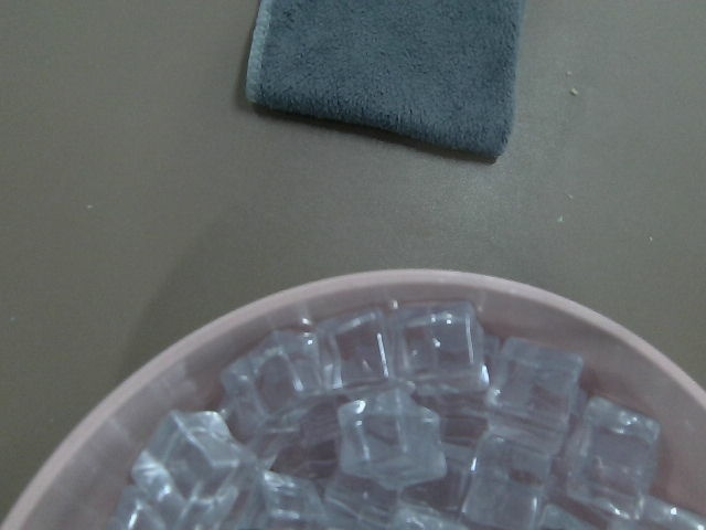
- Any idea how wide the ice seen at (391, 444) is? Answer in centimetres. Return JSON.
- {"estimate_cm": 3.0}
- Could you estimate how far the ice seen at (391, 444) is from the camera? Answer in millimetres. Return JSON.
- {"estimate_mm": 151}
